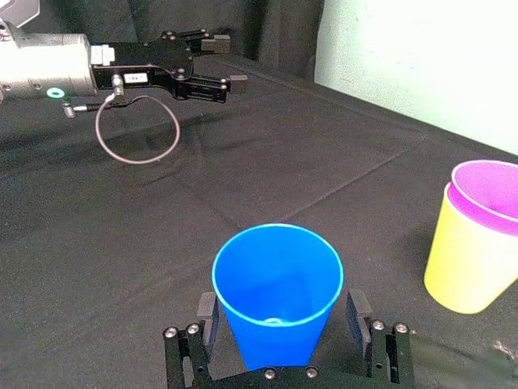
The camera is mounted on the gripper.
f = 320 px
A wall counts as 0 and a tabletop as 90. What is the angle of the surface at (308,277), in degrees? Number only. 5
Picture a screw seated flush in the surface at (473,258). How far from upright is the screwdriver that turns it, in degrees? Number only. 83
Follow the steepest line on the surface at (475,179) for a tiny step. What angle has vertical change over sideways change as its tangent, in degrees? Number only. 76
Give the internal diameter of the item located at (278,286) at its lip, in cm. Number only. 6.0
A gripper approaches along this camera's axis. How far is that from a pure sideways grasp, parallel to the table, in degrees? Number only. 37
